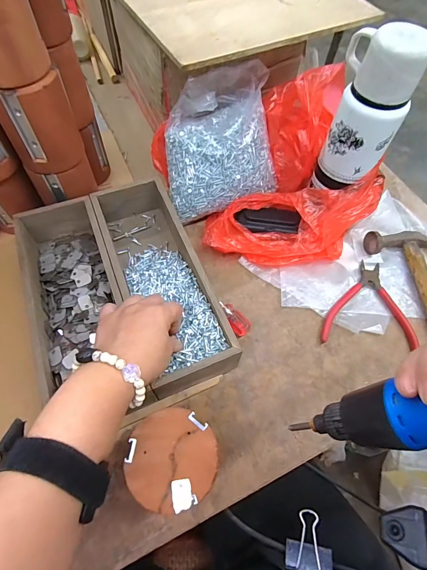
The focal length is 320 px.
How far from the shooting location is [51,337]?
37.5 centimetres

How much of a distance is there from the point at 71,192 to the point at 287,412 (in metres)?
0.392

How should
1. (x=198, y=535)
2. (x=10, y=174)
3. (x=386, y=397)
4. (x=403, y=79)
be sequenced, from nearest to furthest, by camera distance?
(x=386, y=397)
(x=403, y=79)
(x=10, y=174)
(x=198, y=535)

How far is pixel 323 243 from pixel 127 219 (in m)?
0.292

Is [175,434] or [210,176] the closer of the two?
[175,434]

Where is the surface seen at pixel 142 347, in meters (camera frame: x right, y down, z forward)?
(-0.059, 0.052, 0.269)

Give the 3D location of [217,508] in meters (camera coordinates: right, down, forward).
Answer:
(0.004, 0.231, 0.335)

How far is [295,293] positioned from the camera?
0.455 m

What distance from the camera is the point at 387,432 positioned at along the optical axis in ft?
0.577

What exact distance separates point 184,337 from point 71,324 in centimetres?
13.4

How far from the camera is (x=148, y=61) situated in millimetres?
473

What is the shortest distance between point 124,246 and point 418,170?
1.735 meters

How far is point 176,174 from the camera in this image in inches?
18.46

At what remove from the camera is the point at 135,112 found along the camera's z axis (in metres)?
0.655

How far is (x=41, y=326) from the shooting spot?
0.355m

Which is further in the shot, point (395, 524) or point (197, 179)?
point (197, 179)

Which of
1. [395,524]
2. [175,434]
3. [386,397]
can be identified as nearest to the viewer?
[386,397]

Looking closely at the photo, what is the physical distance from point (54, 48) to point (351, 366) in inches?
19.96

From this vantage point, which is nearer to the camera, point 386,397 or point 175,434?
point 386,397

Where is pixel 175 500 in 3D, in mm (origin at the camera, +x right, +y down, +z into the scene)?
(-29, 168, 253)

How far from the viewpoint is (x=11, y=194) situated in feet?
1.371

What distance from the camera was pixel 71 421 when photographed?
21.3 centimetres

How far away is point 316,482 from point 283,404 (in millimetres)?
123
